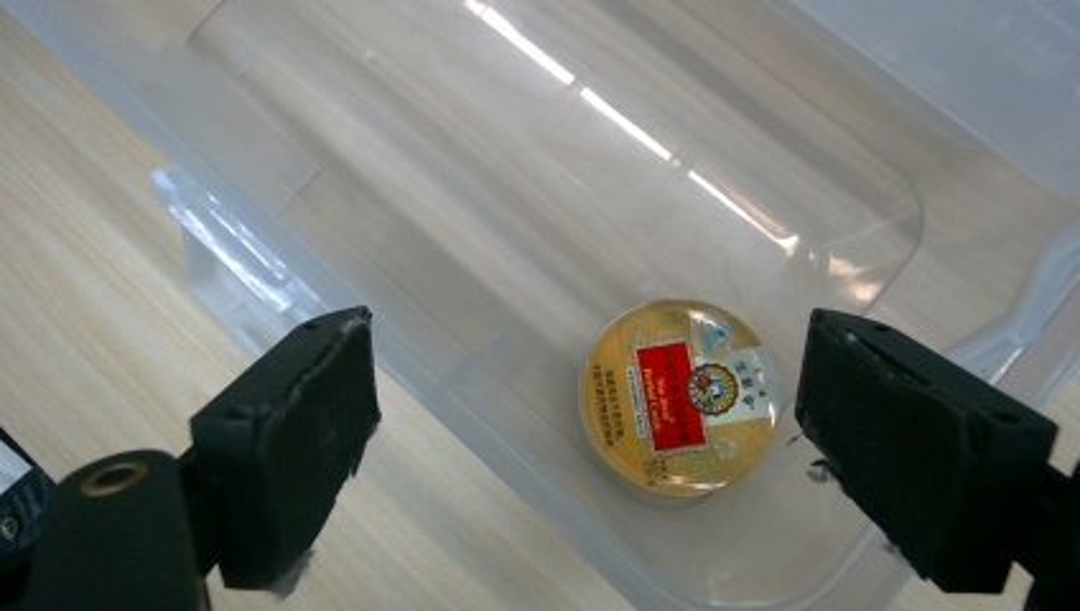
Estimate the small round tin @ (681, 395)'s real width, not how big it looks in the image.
2.7 in
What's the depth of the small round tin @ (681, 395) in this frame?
7.6 in
